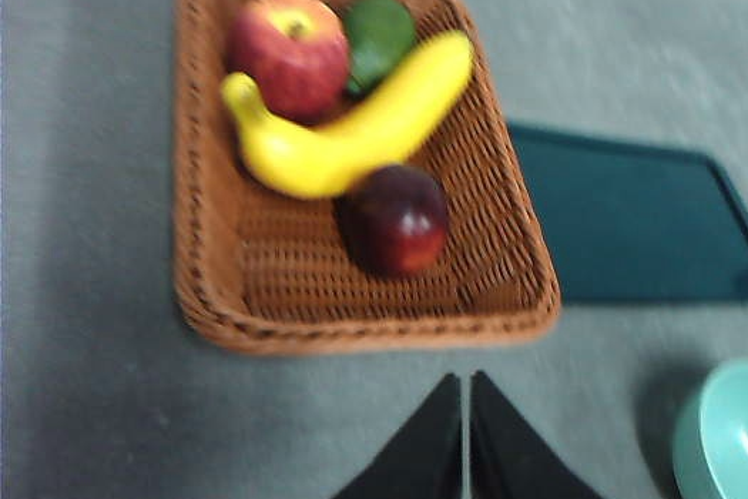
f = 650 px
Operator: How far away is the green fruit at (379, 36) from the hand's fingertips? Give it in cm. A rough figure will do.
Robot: approximately 34 centimeters
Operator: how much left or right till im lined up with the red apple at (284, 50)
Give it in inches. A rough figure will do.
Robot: left 4 inches
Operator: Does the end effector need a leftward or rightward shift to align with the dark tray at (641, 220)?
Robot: right
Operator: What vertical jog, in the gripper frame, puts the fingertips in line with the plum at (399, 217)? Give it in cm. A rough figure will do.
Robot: down 4 centimeters
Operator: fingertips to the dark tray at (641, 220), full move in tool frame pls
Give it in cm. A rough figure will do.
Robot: right 14 centimeters, down 10 centimeters and forward 39 centimeters
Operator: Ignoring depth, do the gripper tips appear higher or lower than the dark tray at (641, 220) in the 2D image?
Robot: lower
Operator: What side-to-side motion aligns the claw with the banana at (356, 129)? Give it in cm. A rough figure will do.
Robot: left 7 centimeters
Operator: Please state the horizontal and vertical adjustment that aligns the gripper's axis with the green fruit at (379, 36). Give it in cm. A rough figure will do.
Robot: left 6 centimeters and up 5 centimeters
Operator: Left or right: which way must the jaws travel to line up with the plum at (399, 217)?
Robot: left
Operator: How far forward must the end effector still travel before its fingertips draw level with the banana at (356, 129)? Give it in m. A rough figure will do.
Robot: approximately 0.27 meters
